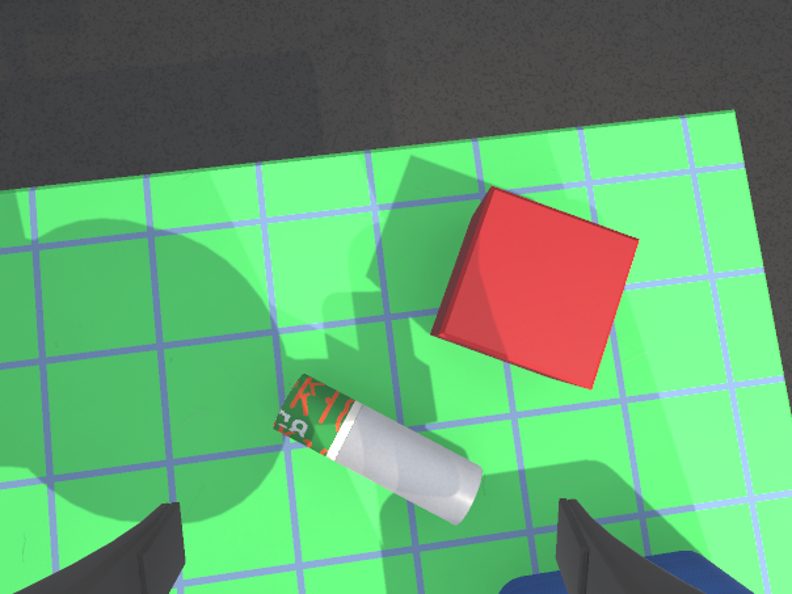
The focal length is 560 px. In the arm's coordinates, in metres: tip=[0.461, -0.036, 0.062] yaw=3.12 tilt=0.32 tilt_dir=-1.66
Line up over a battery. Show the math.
Battery: at (379, 449)
Going straight down, the gripper lands at: (377, 482)
Gap right in the image ≈ 0.001 m
Gap up in the image ≈ 0.011 m
Image right, in the arm's axes = (cos(yaw), sin(yaw)) = (cos(3.12), sin(3.12)) = (-1.000, 0.022)
Image up, in the arm's axes = (-sin(yaw), cos(yaw)) = (-0.022, -1.000)
Move = gap right × image right + gap up × image up = 0.001 × (-1.000, 0.022) + 0.011 × (-0.022, -1.000) = (-0.001, -0.011) m
New position = tip + move = (0.461, -0.036) + (-0.001, -0.011) = (0.460, -0.047) m
Distance to move = √((-0.001)² + (-0.011)²) = 0.011 m
Lined up before moving (within 0.02 m)? 0.011 < 0.02, so yes
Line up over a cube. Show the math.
Cube: at (535, 287)
Going straight down, the gripper lands at: (377, 482)
Gap right in the image ≈ 0.047 m
Gap up in the image ≈ 0.062 m
Image right, in the arm's axes = (cos(yaw), sin(yaw)) = (cos(3.12), sin(3.12)) = (-1.000, 0.022)
Image up, in the arm's axes = (-sin(yaw), cos(yaw)) = (-0.022, -1.000)
Move = gap right × image right + gap up × image up = 0.047 × (-1.000, 0.022) + 0.062 × (-0.022, -1.000) = (-0.048, -0.061) m
New position = tip + move = (0.461, -0.036) + (-0.048, -0.061) = (0.413, -0.097) m
Distance to move = √((-0.048)² + (-0.061)²) = 0.078 m
Lined up before moving (within 0.02 m)? 0.078 ≥ 0.02, so no
